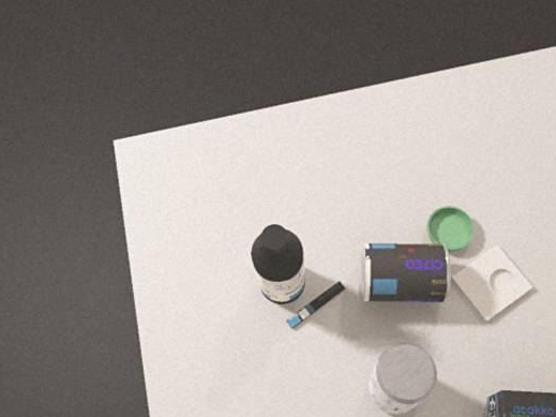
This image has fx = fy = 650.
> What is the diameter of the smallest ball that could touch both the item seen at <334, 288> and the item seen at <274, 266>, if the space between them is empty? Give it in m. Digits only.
0.015
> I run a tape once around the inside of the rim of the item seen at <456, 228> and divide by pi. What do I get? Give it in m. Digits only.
0.058
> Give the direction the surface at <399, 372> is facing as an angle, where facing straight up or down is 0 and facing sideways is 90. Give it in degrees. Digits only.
0
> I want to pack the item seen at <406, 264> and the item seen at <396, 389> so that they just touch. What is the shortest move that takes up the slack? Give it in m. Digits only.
0.067
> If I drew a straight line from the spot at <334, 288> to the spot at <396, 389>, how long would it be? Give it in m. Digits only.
0.194
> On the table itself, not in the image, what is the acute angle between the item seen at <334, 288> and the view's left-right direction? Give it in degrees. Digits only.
36
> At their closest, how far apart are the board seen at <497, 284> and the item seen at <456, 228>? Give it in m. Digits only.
0.022
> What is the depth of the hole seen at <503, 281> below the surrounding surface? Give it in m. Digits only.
0.007
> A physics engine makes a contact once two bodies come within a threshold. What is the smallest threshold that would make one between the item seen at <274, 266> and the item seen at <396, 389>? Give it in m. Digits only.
0.134
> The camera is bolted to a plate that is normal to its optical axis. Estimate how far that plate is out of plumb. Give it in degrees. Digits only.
67
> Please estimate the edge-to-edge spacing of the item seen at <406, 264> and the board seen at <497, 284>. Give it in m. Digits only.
0.013
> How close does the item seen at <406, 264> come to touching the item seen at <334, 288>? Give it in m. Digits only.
0.018
